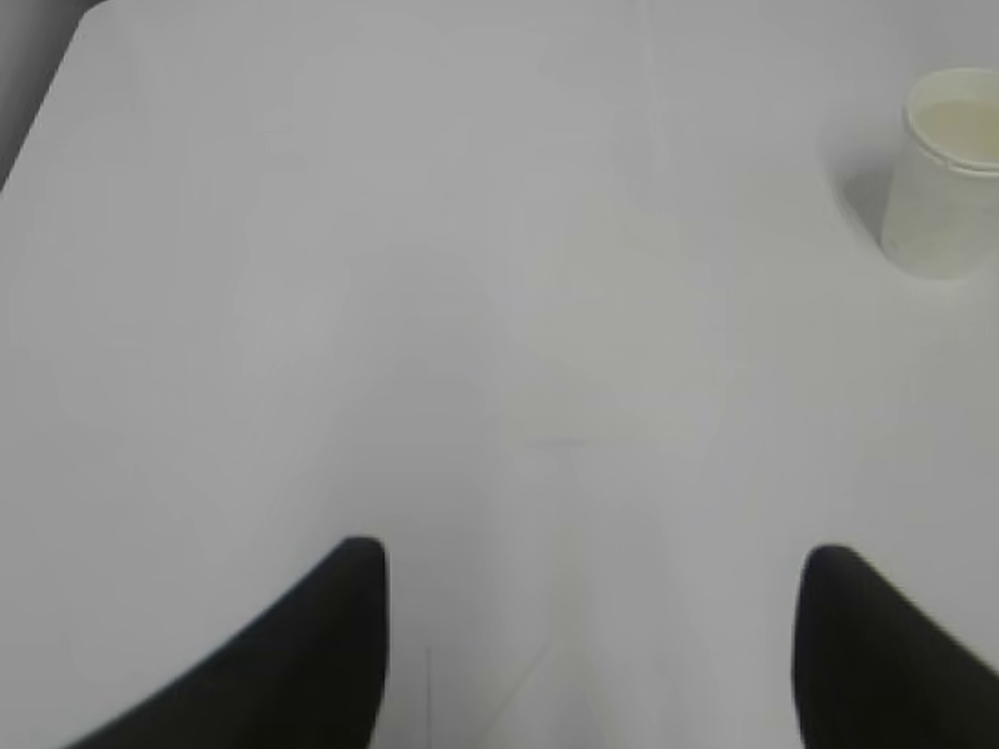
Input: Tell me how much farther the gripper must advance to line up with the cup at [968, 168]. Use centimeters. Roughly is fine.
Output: 30 centimeters
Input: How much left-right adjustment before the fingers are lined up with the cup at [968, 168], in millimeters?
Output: right 167 millimeters
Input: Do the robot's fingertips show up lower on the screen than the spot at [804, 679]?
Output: no
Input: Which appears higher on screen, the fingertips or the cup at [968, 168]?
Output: the cup at [968, 168]
